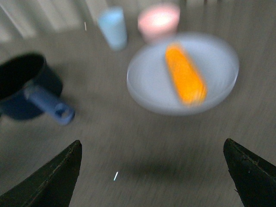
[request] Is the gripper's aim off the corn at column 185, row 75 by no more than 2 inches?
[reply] No
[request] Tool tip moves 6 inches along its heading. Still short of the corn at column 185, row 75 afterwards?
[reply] Yes
